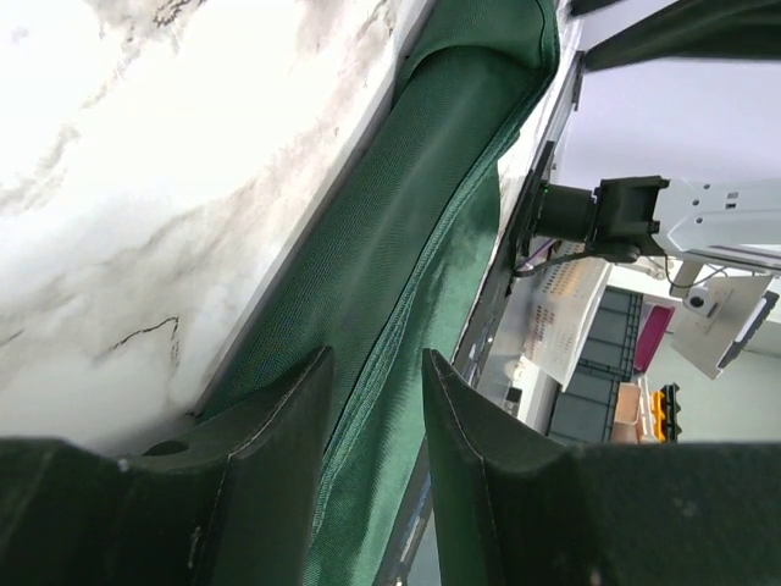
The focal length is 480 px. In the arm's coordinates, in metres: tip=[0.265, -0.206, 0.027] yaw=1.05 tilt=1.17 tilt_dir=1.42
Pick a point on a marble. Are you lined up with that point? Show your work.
Marble: pixel (177, 133)
Going straight down, the gripper lands at: (342, 350)
Error right in the image ≈ -0.043 m
Error up in the image ≈ 0.075 m
Image right, in the arm's axes = (cos(yaw), sin(yaw)) = (cos(1.05), sin(1.05)) = (0.498, 0.867)
Image up, in the arm's axes = (-sin(yaw), cos(yaw)) = (-0.867, 0.498)
Move = error right × image right + error up × image up = -0.043 × (0.498, 0.867) + 0.075 × (-0.867, 0.498) = (-0.086, 0.000) m
Target = tip + move = (0.265, -0.206) + (-0.086, 0.000) = (0.179, -0.206) m
Distance to move = √((-0.086)² + 0.000²) = 0.086 m
Lined up (within 0.02 m)? 0.086 ≥ 0.02, so no
